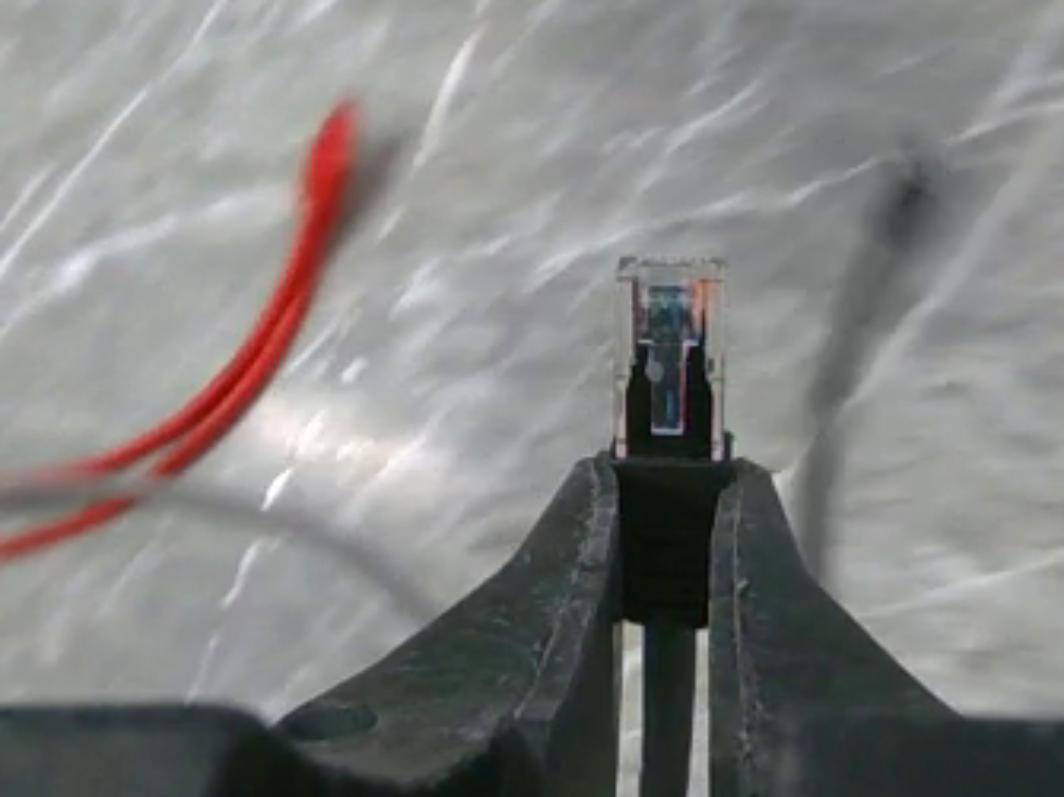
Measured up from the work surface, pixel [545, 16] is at 0 millimetres.
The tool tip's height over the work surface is 245 millimetres.
